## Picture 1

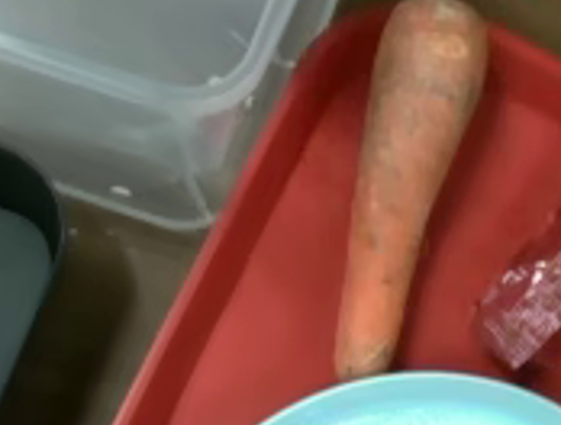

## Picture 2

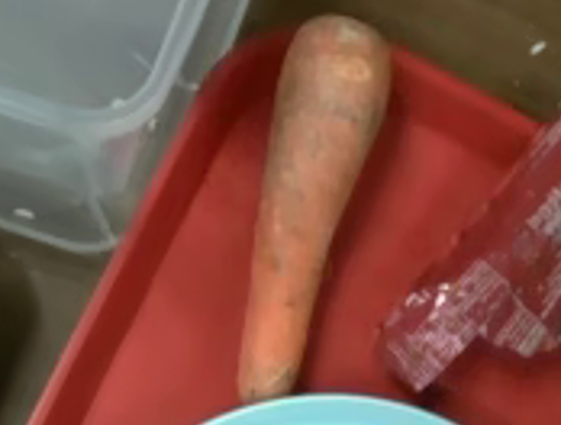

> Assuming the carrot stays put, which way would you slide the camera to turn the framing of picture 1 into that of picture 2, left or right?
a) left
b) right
b
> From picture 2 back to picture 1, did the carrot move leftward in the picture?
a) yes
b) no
b
